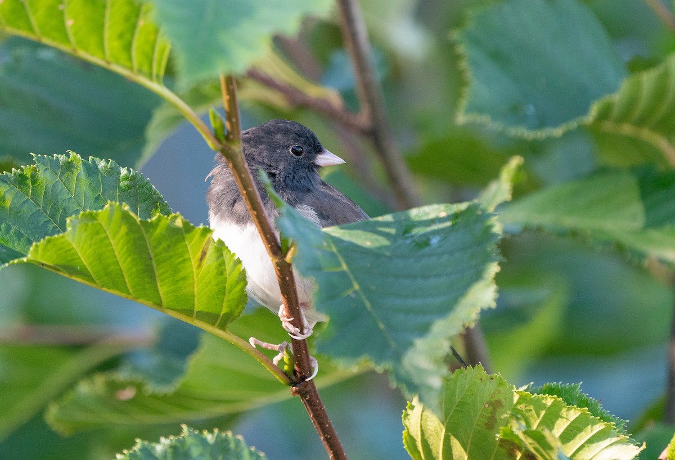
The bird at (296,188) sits 47.6 cm from the camera.
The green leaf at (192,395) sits 51.6 cm from the camera.
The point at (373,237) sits 31.3 cm from the camera.
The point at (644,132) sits 50.3 cm from the camera.
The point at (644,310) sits 69.4 cm from the camera.
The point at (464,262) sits 30.6 cm from the camera.
